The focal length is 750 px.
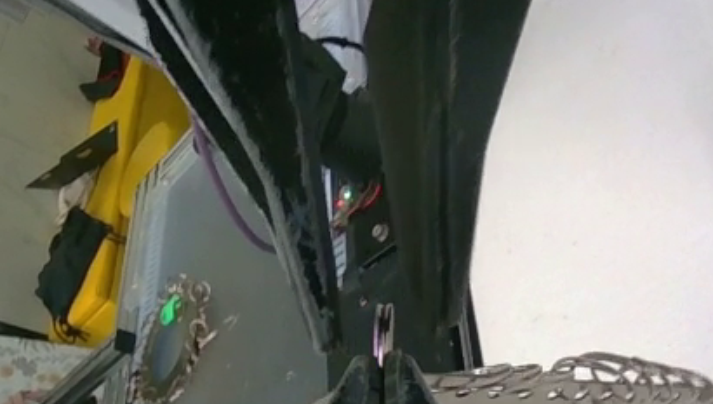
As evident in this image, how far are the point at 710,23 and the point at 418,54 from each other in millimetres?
368

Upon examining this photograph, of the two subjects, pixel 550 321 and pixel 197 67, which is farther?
pixel 550 321

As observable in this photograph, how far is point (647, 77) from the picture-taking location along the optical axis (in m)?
0.454

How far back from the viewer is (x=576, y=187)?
1.514ft

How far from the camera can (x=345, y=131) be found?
60.7 centimetres

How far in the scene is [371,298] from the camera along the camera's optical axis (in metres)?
0.553

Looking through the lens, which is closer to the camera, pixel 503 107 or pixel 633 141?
pixel 633 141

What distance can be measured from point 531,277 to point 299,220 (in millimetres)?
358

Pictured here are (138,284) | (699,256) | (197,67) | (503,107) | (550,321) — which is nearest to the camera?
(197,67)

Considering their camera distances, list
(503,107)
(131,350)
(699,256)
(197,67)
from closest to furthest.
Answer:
(197,67) → (699,256) → (503,107) → (131,350)

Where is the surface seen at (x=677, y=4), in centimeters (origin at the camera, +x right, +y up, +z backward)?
(19.6, 11.9, -46.1)

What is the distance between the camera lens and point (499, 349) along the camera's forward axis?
0.455m

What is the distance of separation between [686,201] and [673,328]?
2.80 inches

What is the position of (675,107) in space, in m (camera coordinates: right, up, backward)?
(0.183, 0.054, -0.429)

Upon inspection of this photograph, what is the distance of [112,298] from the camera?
2.516m

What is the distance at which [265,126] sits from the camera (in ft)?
0.389

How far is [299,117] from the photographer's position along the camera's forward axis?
11.9cm

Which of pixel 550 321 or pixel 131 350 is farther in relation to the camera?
pixel 131 350

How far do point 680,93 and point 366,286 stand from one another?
0.833 ft

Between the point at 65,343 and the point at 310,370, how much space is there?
226.8 centimetres

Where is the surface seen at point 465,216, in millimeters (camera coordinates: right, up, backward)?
(20, -3, -135)

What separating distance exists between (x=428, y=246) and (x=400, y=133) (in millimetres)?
23

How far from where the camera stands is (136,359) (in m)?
0.889
